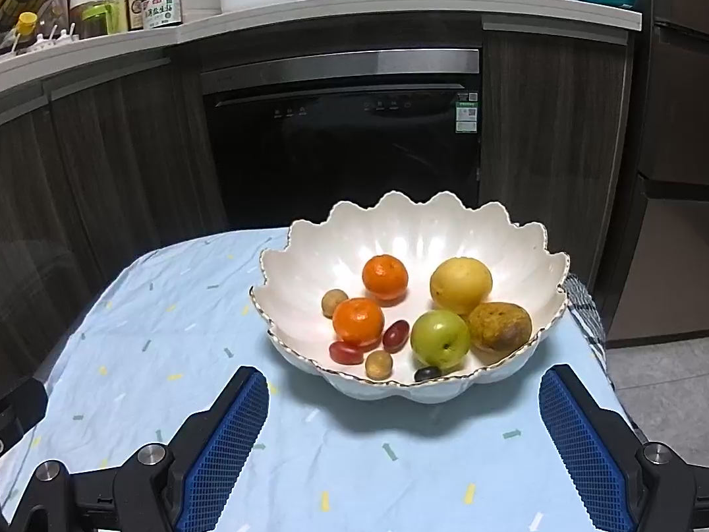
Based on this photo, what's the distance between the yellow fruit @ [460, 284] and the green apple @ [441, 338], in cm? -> Around 6.5 centimetres
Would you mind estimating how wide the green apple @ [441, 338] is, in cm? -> Around 4.8 centimetres
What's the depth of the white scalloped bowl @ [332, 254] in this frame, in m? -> Around 0.446 metres
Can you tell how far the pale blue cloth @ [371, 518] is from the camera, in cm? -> Around 22.6 centimetres
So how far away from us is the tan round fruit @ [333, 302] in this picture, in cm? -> Around 38.1 centimetres
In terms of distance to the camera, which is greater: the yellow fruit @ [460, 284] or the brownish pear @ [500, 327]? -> The yellow fruit
